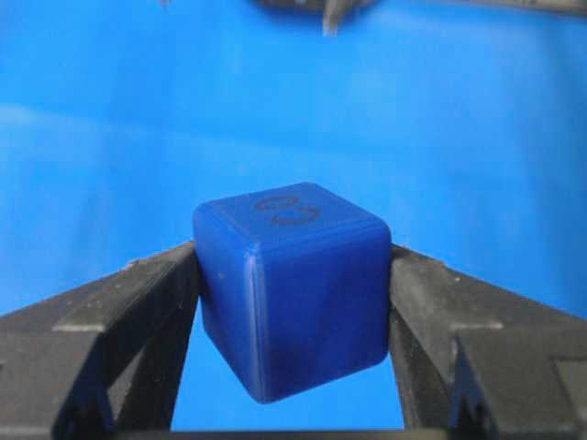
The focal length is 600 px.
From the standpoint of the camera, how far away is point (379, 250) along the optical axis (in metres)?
0.14

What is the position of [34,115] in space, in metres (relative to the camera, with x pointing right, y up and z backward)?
(-0.215, 0.095, -0.500)

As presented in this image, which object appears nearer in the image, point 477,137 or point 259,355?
point 259,355

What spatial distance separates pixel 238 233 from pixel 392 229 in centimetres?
36.9

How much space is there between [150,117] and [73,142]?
0.07 m

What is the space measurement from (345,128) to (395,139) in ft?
0.15

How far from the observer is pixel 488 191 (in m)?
0.52

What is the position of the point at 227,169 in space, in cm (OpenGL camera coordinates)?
(-5.3, 4.9, -50.0)

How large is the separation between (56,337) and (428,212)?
0.44 meters

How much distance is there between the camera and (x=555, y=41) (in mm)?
624

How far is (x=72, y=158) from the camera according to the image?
48.3 centimetres

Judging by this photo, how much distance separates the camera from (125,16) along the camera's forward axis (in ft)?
1.90

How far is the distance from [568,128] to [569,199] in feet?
0.27

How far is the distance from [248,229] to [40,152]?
0.40m

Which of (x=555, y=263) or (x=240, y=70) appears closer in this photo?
(x=555, y=263)

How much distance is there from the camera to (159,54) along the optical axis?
22.01 inches

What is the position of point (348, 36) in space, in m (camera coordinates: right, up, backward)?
(0.060, 0.193, -0.600)

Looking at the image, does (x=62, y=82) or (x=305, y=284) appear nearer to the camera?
(x=305, y=284)

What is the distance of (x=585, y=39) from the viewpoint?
0.63 m

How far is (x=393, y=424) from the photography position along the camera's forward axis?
1.332 feet

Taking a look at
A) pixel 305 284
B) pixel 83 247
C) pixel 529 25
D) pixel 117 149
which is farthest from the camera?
pixel 529 25

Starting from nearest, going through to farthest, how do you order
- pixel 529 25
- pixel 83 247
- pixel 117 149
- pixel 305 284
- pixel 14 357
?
pixel 14 357
pixel 305 284
pixel 83 247
pixel 117 149
pixel 529 25

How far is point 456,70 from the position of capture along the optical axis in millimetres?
587
